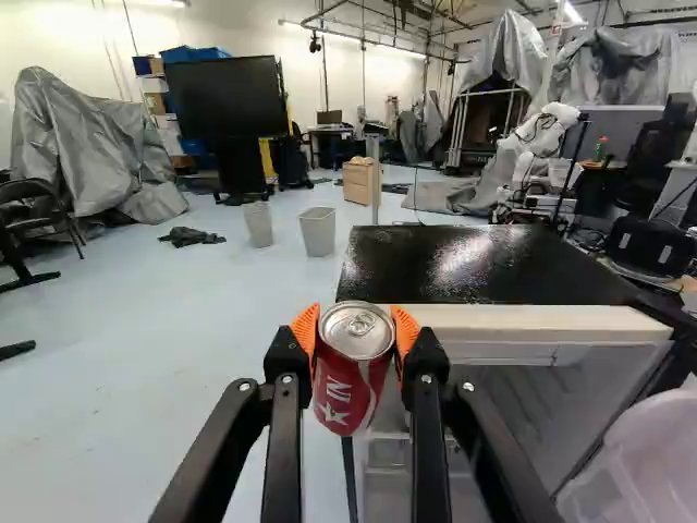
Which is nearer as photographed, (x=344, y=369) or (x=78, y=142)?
(x=344, y=369)

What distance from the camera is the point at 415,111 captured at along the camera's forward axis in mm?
7303

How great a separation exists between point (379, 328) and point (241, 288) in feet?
6.45

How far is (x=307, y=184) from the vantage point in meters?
5.04

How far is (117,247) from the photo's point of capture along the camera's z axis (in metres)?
2.68

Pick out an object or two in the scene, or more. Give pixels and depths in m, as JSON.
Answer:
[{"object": "red can", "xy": [351, 376], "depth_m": 0.175}]

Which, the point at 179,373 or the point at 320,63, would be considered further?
the point at 320,63

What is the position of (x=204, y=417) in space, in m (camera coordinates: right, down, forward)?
(-0.633, 0.591, 1.056)

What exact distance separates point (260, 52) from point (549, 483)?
7376 millimetres

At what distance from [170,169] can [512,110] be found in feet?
17.38

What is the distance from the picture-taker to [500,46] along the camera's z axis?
12.777 feet

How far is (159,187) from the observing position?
3.48 meters

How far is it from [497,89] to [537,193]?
307.7 centimetres

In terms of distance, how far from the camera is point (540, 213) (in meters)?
2.08

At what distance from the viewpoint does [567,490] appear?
0.40m

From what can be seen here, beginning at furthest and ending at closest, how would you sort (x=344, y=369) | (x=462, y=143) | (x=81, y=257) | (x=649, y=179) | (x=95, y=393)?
(x=462, y=143), (x=81, y=257), (x=649, y=179), (x=95, y=393), (x=344, y=369)

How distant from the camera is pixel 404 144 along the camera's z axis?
7319mm

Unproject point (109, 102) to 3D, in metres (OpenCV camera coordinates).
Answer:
(-2.712, -1.847, 2.734)
